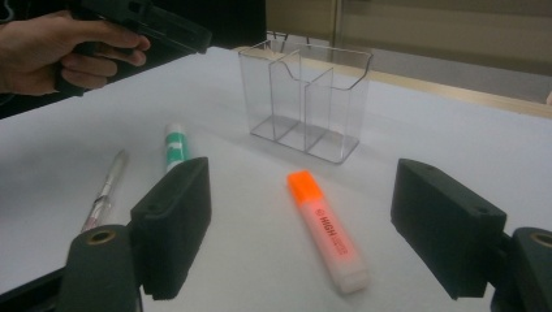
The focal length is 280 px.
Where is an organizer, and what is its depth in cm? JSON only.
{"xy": [311, 102], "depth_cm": 27.6}
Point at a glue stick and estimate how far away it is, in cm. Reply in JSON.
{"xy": [177, 151], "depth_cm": 29.5}
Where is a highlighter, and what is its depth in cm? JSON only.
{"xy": [344, 261], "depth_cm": 19.5}
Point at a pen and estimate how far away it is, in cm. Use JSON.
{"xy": [100, 209], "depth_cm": 25.9}
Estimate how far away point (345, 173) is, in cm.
29.2
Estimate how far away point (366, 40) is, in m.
1.696
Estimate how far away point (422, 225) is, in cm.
8.4
